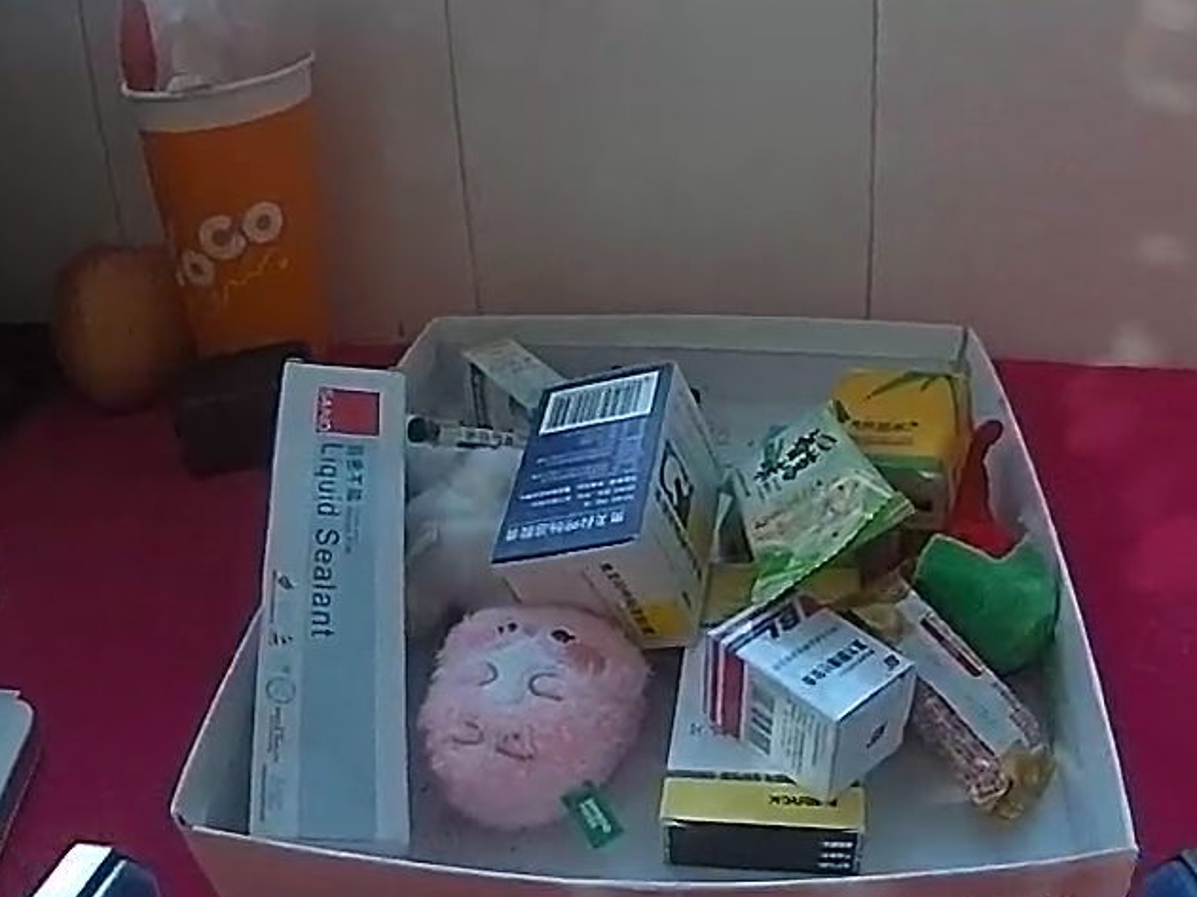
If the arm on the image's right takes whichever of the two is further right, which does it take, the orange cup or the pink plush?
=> the pink plush
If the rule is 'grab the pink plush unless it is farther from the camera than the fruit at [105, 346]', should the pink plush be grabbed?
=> yes
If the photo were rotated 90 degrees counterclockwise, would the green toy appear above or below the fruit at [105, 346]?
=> above
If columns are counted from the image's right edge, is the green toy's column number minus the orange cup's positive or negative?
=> negative
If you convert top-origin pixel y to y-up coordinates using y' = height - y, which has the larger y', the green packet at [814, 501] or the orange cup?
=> the orange cup
